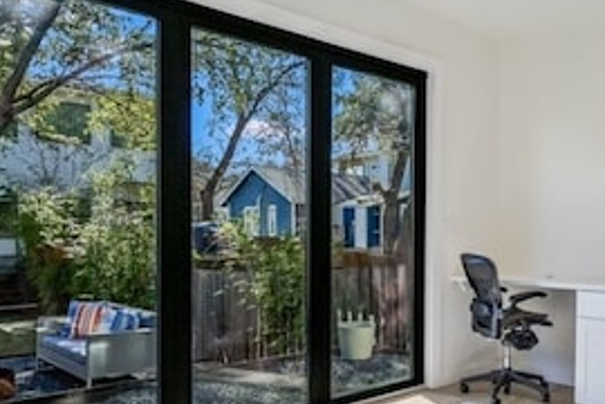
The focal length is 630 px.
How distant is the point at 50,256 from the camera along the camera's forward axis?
10.3ft

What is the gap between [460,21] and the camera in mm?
4803

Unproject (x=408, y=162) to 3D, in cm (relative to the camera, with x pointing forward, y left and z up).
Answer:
(465, -83, 29)

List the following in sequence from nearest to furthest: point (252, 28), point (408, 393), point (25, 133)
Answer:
point (25, 133) < point (252, 28) < point (408, 393)

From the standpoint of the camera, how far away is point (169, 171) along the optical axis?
11.1ft

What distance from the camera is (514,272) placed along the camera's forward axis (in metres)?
4.98

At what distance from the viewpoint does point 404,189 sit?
461 centimetres

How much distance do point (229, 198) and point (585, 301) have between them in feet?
7.73

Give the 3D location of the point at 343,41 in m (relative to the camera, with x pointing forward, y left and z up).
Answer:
(4.11, -0.30, 1.03)

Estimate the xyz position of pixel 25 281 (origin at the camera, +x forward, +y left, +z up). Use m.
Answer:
(3.06, 1.20, -0.37)

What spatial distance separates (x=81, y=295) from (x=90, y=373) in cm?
39

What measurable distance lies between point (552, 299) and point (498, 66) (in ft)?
6.62

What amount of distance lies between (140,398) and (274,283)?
971 millimetres

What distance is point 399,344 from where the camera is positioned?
456 centimetres

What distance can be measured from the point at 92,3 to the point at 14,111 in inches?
25.5

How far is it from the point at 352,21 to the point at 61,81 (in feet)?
6.07

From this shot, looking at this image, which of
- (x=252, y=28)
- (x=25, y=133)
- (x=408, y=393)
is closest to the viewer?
(x=25, y=133)

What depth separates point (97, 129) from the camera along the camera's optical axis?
10.7 ft

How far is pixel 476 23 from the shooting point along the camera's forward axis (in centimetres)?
483

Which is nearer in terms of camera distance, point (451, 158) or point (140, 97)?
point (140, 97)

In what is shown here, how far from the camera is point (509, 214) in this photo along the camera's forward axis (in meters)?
5.04

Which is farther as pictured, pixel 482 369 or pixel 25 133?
pixel 482 369

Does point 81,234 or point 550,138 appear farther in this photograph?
point 550,138
